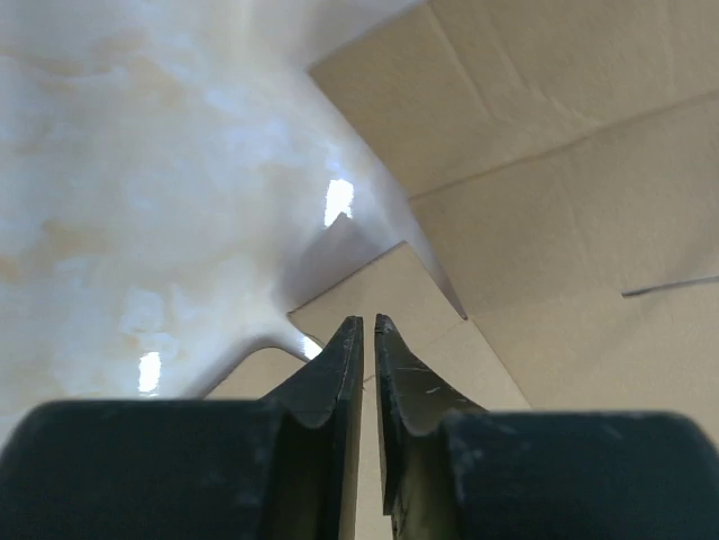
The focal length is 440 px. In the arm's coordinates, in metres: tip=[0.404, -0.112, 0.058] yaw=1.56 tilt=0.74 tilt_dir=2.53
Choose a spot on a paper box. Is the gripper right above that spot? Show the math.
Paper box: pixel (562, 169)
Spot straight below the gripper: (327, 295)
Offset right in the image ≈ 0.085 m
Offset up in the image ≈ 0.050 m
Image right, in the arm's axes = (cos(yaw), sin(yaw)) = (cos(1.56), sin(1.56)) = (0.011, 1.000)
Image up, in the arm's axes = (-sin(yaw), cos(yaw)) = (-1.000, 0.011)
Move = offset right * image right + offset up * image up = 0.085 * (0.011, 1.000) + 0.050 * (-1.000, 0.011) = (-0.049, 0.086) m
New position = tip + move = (0.404, -0.112) + (-0.049, 0.086) = (0.355, -0.026) m
Distance to move = sqrt((-0.049)^2 + 0.086^2) = 0.099 m
Lined up (within 0.02 m)? 0.099 >= 0.02, so no
